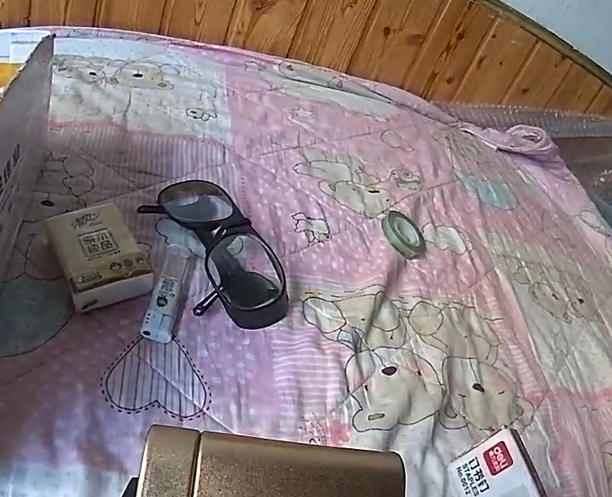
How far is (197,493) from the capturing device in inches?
3.04

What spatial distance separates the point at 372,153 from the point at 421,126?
0.183m

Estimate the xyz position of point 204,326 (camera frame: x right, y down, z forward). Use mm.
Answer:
(-66, 50, 314)

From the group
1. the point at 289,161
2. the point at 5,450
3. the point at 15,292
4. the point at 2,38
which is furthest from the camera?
the point at 289,161

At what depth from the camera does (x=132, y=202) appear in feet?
1.249

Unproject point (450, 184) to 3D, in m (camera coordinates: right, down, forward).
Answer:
(0.182, -0.086, 0.603)

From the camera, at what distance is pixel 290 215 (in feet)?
1.424

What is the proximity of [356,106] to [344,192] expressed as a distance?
244 mm

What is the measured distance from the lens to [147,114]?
0.491 m

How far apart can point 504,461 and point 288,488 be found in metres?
0.158

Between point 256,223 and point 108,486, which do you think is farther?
point 256,223

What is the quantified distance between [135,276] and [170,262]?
0.045m

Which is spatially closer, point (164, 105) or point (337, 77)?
point (164, 105)

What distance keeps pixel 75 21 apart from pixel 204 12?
17.5cm

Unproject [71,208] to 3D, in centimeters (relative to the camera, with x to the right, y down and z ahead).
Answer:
(-18.0, -3.8, 35.4)

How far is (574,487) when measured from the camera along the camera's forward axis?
32.0 cm

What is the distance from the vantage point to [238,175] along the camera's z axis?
452 mm

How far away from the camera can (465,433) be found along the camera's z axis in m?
0.320

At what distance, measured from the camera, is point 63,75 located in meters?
0.506

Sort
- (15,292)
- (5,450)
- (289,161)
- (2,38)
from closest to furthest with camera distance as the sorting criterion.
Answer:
(5,450), (15,292), (2,38), (289,161)

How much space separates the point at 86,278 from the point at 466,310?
0.319 meters

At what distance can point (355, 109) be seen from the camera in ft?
2.218

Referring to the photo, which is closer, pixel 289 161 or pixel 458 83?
pixel 289 161
